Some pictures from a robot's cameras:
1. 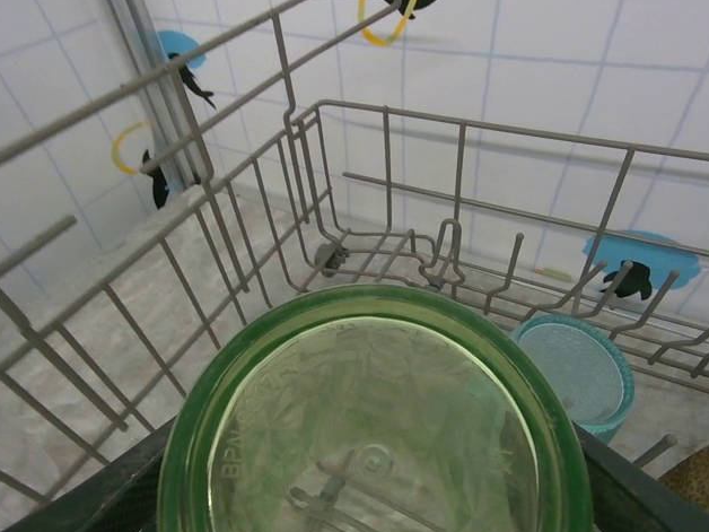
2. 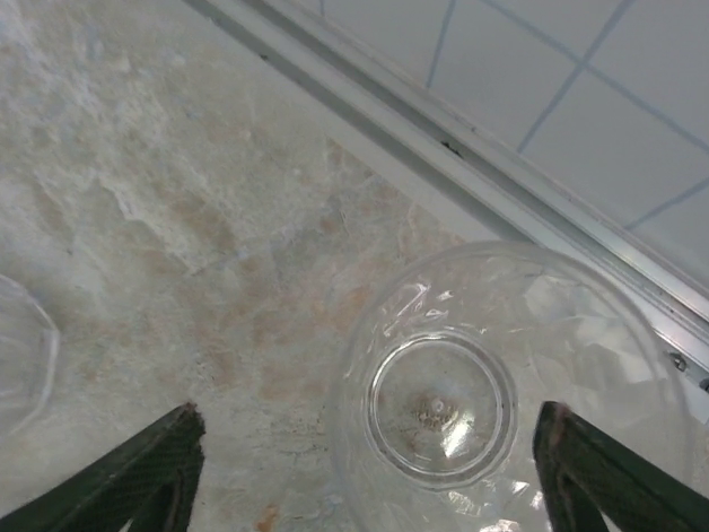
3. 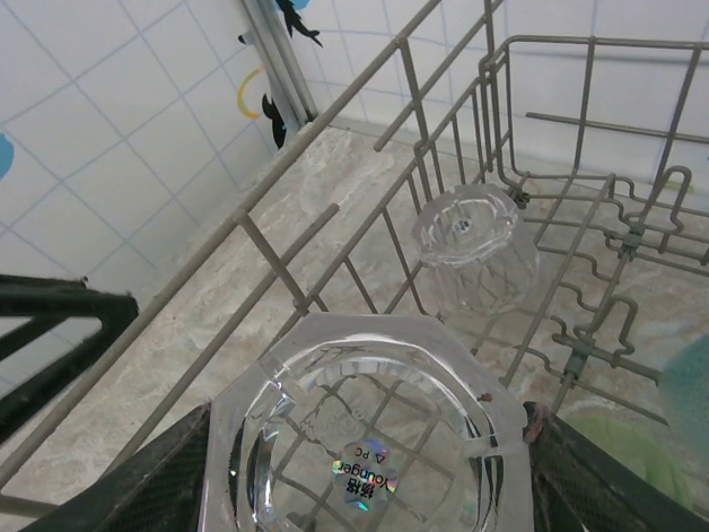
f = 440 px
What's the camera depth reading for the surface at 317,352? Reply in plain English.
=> Relative to the camera, the surface at 317,352 sits at a depth of 4.0 inches.
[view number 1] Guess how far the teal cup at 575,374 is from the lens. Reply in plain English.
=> The range from the camera to the teal cup at 575,374 is 7.2 inches.
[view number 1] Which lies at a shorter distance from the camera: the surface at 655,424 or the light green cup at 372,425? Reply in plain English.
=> Between the surface at 655,424 and the light green cup at 372,425, the lens is nearest to the light green cup at 372,425.
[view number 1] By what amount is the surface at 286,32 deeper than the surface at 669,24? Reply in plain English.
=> With the surface at 669,24 set to zero depth, the surface at 286,32 sits at 5.9 inches.
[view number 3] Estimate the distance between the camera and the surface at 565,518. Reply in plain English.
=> From the lens, the surface at 565,518 is about 3.1 inches away.
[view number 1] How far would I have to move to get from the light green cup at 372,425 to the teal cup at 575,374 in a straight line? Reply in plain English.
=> As the crow flies, the light green cup at 372,425 to the teal cup at 575,374 is 5.3 inches.
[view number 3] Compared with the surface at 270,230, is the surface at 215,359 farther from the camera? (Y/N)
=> N
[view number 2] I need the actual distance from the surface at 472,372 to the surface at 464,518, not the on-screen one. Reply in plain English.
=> Taking depth into account, the surface at 472,372 and the surface at 464,518 are 2.0 inches apart.
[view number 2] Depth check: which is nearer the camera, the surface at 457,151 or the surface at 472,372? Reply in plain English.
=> Measured from the camera, the closer of the surface at 457,151 and the surface at 472,372 is the surface at 472,372.
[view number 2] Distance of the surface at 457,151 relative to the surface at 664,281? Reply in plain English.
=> Going straight from the surface at 664,281 to the surface at 457,151 covers 4.6 inches.
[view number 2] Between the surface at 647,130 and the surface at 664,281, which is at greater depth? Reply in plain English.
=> Of the surface at 647,130 and the surface at 664,281, the more distant from the viewpoint is the surface at 664,281.
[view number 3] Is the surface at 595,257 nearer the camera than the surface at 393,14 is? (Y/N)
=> Y
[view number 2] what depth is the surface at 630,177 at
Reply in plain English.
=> Along the camera's viewing axis, the surface at 630,177 is 7.6 inches out.
